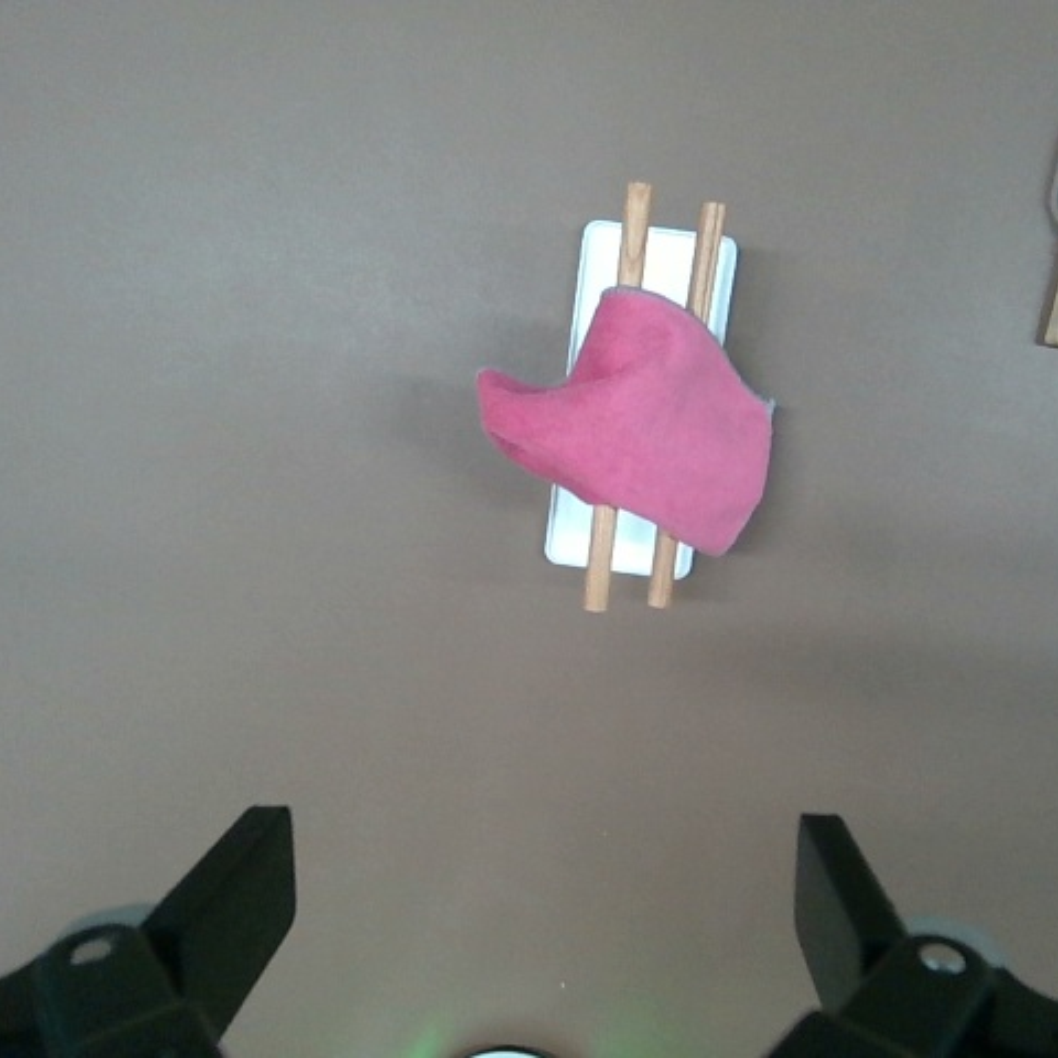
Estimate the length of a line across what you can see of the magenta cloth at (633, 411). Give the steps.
True size ≈ 12.1 cm
Edges: (585, 501), (687, 311)
Size in pixels = √((687 - 585)² + (501 - 311)²) = 216 px
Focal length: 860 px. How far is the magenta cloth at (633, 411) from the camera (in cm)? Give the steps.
Distance from the camera = focal length × true size / size in pixels = 860 × 12.1 / 216 = 48.2 cm
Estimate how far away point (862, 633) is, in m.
0.64
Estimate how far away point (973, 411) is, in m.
0.61
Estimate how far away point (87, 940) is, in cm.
10.4
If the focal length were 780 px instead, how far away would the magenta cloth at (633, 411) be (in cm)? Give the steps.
Distance from the camera = focal length × true size / size in pixels = 780 × 12.1 / 216 = 43.7 cm
